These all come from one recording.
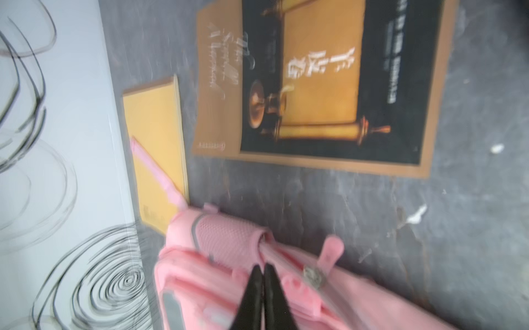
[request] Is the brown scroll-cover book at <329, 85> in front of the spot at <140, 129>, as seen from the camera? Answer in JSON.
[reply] {"result": true}
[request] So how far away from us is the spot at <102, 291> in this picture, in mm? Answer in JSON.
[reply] {"result_mm": 455}
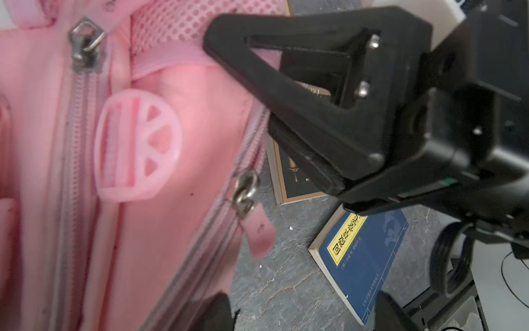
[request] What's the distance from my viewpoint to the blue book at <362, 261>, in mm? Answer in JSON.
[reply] {"result_mm": 365}
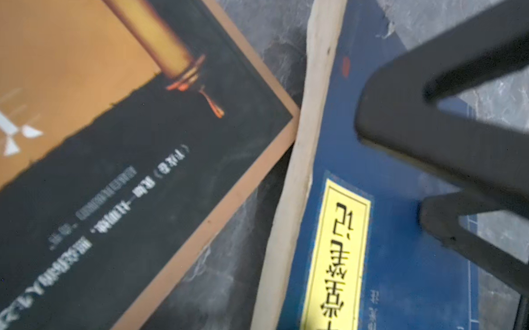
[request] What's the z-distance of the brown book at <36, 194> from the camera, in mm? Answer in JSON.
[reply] {"result_mm": 72}
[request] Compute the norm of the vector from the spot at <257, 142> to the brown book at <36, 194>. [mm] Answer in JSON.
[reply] {"result_mm": 62}
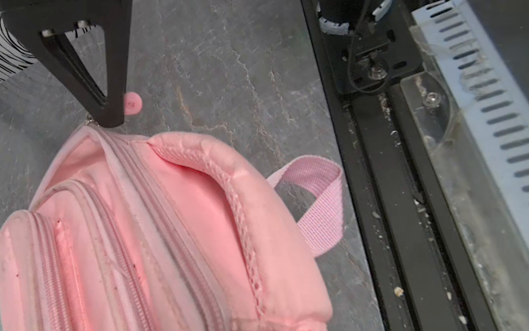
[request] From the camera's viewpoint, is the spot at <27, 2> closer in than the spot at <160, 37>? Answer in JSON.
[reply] {"result": true}
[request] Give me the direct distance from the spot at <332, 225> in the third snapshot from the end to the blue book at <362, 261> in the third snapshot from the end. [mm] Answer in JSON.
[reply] {"result_mm": 76}
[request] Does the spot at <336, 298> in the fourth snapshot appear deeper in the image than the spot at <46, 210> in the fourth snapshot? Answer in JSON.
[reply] {"result": true}
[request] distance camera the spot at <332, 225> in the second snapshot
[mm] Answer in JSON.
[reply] {"result_mm": 346}
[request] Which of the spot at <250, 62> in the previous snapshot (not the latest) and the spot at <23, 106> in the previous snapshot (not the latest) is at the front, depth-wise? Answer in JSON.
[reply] {"result": "spot at <23, 106> in the previous snapshot (not the latest)"}
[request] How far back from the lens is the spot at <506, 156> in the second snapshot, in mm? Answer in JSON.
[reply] {"result_mm": 60}
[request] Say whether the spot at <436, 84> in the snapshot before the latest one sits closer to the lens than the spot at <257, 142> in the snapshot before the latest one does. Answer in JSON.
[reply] {"result": true}
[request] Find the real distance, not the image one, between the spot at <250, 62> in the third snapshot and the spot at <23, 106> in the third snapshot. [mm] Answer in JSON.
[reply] {"result_mm": 67}
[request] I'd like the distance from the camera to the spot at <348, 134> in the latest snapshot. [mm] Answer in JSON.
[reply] {"result_mm": 320}
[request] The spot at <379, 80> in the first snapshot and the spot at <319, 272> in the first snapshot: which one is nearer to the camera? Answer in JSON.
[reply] {"result": "spot at <379, 80> in the first snapshot"}
